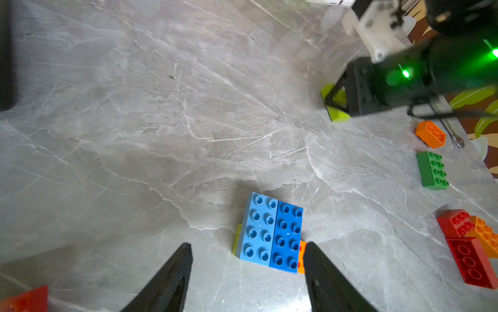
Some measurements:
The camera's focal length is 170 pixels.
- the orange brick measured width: 4 cm.
